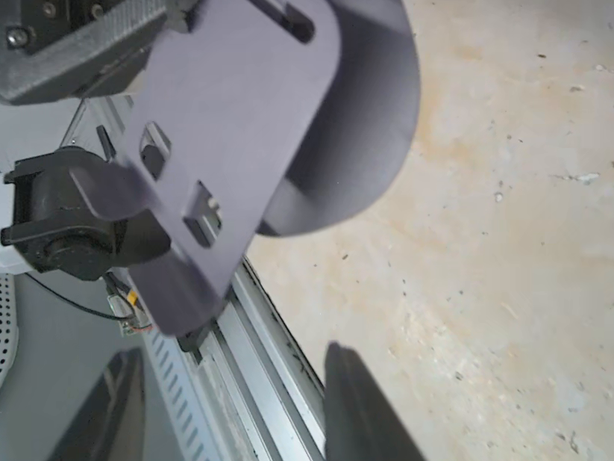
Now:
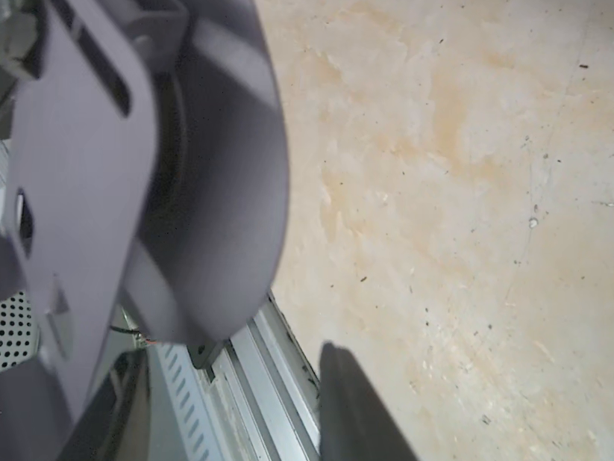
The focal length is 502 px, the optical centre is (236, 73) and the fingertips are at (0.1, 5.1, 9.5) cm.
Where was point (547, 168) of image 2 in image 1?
[510, 148]
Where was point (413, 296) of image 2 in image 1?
[391, 269]
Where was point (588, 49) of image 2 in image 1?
[545, 41]
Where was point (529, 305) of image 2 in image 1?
[495, 270]
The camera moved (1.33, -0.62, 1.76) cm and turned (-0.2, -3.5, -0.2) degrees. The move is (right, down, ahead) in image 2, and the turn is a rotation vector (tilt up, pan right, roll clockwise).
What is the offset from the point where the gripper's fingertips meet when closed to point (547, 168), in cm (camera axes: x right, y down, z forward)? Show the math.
In image 1: (510, 148)
Lens distortion: small
Without the rotation = (510, 148) rotated by (0.2, 3.5, 0.2) degrees = (551, 150)
Shift in y = 150 - 168 = -18 px
Pixels from centre = 150 - 73 = 77 px
Depth = (focal length * move down - pixels from centre * move ahead) / shift = (502 * (-0.62) - 77 * 1.76) / (-18) = (-311.24 - 135.52) / (-18) = -446.76 / (-18) = 24.8 cm
Right of the camera ≈ 15.4 cm
Down from the camera ≈ 4.3 cm
From the fingertips = (right, down, depth) - fingertips = (15.4, 4.3, 24.8) - (0.1, 5.1, 9.5) = (15.3, -0.8, 15.3) cm
Between the fingers? no
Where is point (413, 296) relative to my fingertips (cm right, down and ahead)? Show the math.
In image 1: (391, 269)
Lens distortion: small
Without the rotation = (391, 269) rotated by (0.2, 3.5, 0.2) degrees = (424, 272)
Shift in y = 272 - 296 = -24 px
Pixels from centre = 272 - 73 = 199 px
Depth = (focal length * move down - pixels from centre * move ahead) / shift = (502 * (-0.62) - 199 * 1.76) / (-24) = (-311.24 - 350.24) / (-24) = -661.48 / (-24) = 27.6 cm
Right of the camera ≈ 9.7 cm
Down from the camera ≈ 11.3 cm
From the fingertips = (right, down, depth) - fingertips = (9.7, 11.3, 27.6) - (0.1, 5.1, 9.5) = (9.6, 6.2, 18.1) cm
Between the fingers? no
